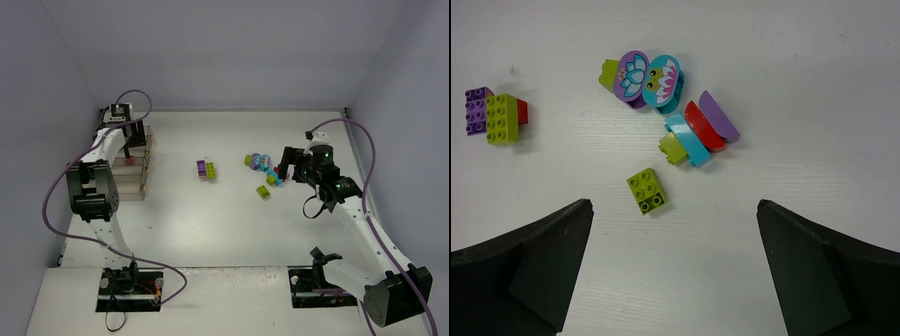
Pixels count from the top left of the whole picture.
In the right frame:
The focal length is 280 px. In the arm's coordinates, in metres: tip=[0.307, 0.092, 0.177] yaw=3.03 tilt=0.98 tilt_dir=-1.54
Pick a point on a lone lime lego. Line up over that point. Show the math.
Lone lime lego: pixel (647, 191)
Where the gripper would land: (707, 200)
Error right in the image ≈ -0.068 m
Error up in the image ≈ 0.012 m
Image right, in the arm's axes = (cos(yaw), sin(yaw)) = (cos(3.03), sin(3.03)) = (-0.994, 0.111)
Image up, in the arm's axes = (-sin(yaw), cos(yaw)) = (-0.111, -0.994)
Move = error right * image right + error up * image up = -0.068 * (-0.994, 0.111) + 0.012 * (-0.111, -0.994) = (0.066, -0.019) m
Target = tip + move = (0.307, 0.092) + (0.066, -0.019) = (0.373, 0.073) m
Length of the move = sqrt(0.066^2 + (-0.019)^2) = 0.069 m
Already lined up (within 0.02 m)? 0.069 >= 0.02, so no
